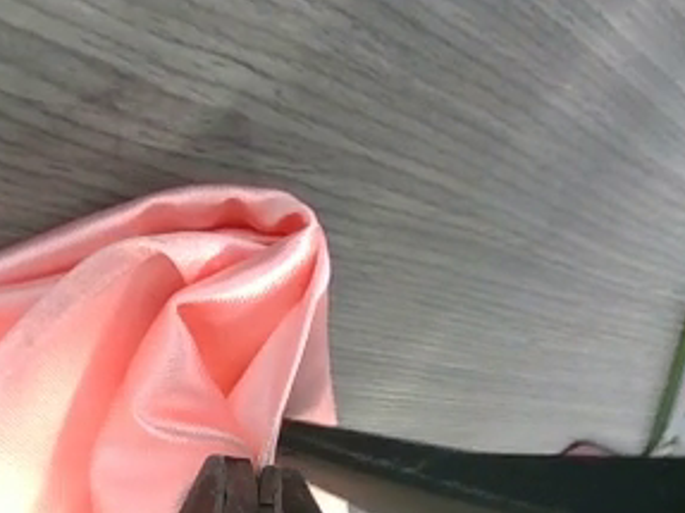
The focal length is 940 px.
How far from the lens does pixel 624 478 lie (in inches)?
6.39

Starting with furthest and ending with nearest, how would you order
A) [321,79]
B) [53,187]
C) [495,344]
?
[495,344]
[321,79]
[53,187]

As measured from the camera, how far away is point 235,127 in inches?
6.49

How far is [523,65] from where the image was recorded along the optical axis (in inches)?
7.96

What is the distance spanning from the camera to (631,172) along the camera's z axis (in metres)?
0.259

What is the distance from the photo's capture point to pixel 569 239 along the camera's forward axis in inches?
10.35

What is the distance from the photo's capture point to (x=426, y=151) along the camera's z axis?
0.201 m

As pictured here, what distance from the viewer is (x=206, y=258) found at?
15.4cm

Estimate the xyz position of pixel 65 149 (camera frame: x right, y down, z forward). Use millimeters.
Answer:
(-43, -17, 147)

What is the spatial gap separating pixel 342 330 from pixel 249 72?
0.084 m

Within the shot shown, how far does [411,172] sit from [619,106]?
0.064 metres

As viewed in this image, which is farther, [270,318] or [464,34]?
[464,34]

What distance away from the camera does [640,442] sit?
0.433 meters

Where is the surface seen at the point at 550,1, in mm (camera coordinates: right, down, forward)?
(41, -50, 194)

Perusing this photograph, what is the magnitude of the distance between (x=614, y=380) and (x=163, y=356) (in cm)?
24.7

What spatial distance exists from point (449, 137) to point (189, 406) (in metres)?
0.085

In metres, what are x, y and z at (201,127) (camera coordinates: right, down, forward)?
(-0.024, -0.022, 0.160)

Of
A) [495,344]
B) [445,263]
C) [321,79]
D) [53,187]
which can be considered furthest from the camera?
[495,344]

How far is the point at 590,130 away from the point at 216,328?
119mm

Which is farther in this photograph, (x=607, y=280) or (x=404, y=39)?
(x=607, y=280)

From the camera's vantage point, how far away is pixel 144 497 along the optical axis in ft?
0.512

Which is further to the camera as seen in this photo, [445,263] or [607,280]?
[607,280]

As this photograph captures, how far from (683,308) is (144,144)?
0.828 feet
